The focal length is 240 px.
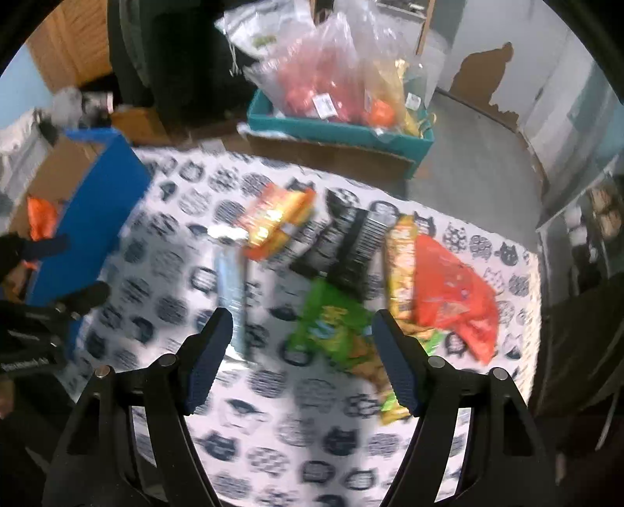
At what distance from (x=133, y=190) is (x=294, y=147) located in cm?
30.1

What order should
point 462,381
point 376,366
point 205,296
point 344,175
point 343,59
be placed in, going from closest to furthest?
point 462,381 < point 376,366 < point 205,296 < point 343,59 < point 344,175

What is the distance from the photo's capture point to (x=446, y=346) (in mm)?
231

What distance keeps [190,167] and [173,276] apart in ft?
0.50

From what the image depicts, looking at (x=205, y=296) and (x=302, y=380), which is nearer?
(x=302, y=380)

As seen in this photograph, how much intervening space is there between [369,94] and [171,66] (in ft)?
1.44

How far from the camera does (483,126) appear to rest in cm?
97.3

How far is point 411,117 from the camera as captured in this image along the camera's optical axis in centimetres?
36.8

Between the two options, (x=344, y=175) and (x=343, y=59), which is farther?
(x=344, y=175)

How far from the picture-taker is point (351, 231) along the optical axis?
8.73 inches

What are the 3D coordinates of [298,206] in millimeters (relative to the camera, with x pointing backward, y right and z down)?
(-219, -3, -42)

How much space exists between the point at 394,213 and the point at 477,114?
1.49m

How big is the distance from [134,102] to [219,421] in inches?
30.73

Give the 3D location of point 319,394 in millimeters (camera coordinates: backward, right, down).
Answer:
(-220, 19, 149)

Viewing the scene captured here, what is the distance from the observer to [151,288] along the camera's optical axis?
244 millimetres

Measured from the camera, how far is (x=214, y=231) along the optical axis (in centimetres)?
27.6

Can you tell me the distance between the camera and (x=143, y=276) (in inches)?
9.67

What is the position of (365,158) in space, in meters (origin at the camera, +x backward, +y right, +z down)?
(-0.436, 0.124, -0.183)

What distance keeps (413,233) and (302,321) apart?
0.15 metres

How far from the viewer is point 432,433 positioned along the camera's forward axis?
1.74 inches

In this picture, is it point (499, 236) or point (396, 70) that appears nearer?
point (499, 236)

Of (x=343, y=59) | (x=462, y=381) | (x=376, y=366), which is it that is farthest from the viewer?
(x=343, y=59)

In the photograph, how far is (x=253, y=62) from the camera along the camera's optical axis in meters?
0.39
